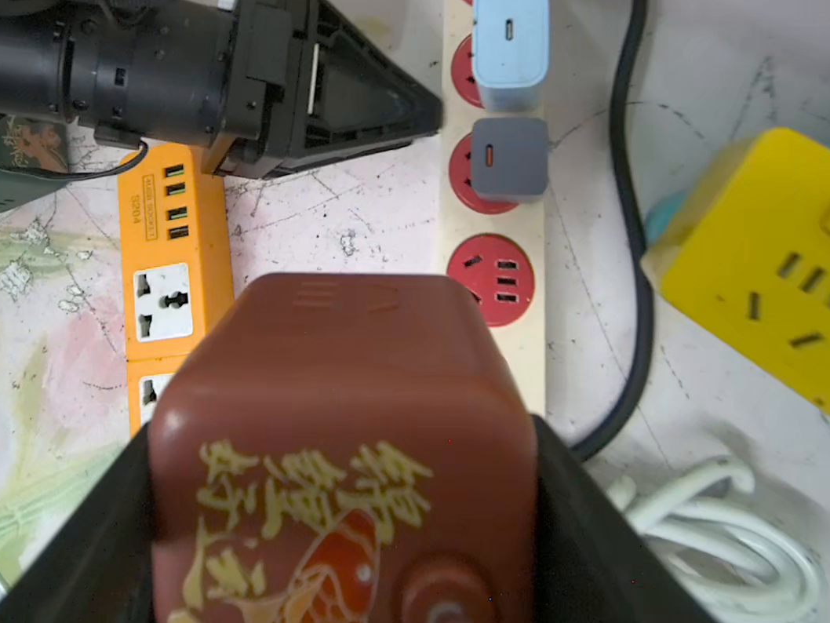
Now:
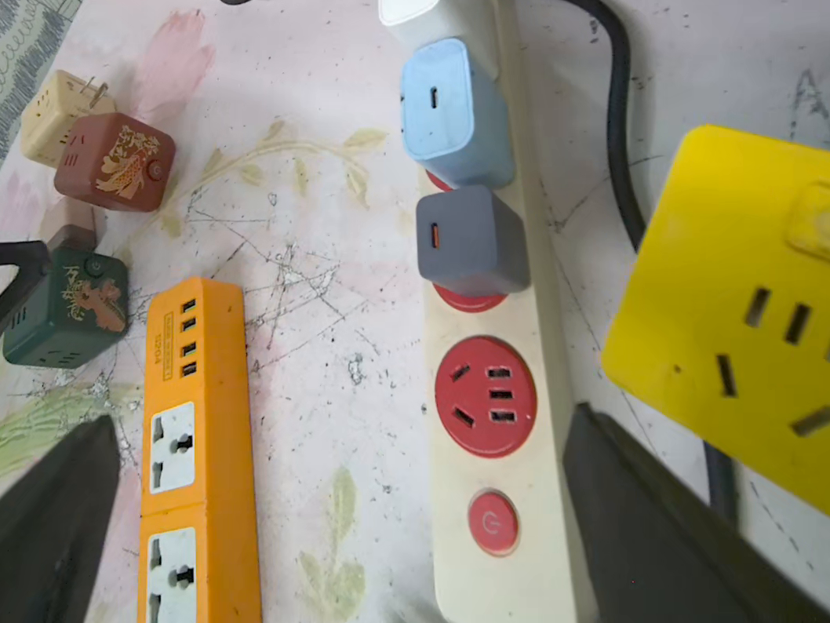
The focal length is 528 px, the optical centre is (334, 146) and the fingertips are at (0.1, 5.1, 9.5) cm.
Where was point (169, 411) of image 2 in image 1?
[157, 269]
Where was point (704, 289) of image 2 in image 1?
[752, 247]
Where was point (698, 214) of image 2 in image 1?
[764, 195]
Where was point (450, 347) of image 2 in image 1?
[463, 239]
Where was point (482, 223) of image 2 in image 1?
[537, 154]
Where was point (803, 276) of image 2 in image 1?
[826, 250]
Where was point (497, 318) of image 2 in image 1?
[508, 221]
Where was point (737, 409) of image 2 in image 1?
[755, 328]
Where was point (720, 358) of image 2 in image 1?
[752, 294]
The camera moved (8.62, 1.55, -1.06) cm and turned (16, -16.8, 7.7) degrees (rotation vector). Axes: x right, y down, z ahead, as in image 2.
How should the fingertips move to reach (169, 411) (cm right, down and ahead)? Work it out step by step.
Same point in image 1: (157, 269)
Lens distortion: small
Corrected for the turn = (157, 269) rotated by (-16, 16.8, -7.7) degrees = (337, 444)
Parallax in x = 337 - 169 = 168 px
Pixels from centre = 337 - 334 = 3 px
Depth = (focal length * move right - pixels from centre * move ahead) / parallax = (528 * 8.62 - 3 * (-1.06)) / 168 = (4551.36 - (-3.18)) / 168 = 4554.54 / 168 = 27.1 cm
Right of the camera ~ -8.5 cm
Down from the camera ~ 12.7 cm
Offset = (right, down, depth) - fingertips = (-8.5, 12.7, 27.1) - (0.1, 5.1, 9.5) = (-8.6, 7.6, 17.6) cm
Would the fingertips close on that exact spot? no
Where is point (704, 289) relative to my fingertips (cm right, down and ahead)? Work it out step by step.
Same point in image 1: (752, 247)
Lens distortion: small
Corrected for the turn = (752, 247) rotated by (-16, 16.8, -7.7) degrees = (1200, 387)
Parallax in x = 1200 - 704 = 496 px
Pixels from centre = 1200 - 334 = 866 px
Depth = (focal length * move right - pixels from centre * move ahead) / parallax = (528 * 8.62 - 866 * (-1.06)) / 496 = (4551.36 - (-917.96)) / 496 = 5469.32 / 496 = 11.0 cm
Right of the camera ~ 7.7 cm
Down from the camera ~ 2.8 cm
Offset = (right, down, depth) - fingertips = (7.7, 2.8, 11.0) - (0.1, 5.1, 9.5) = (7.6, -2.3, 1.5) cm
Would the fingertips close on that exact spot? no
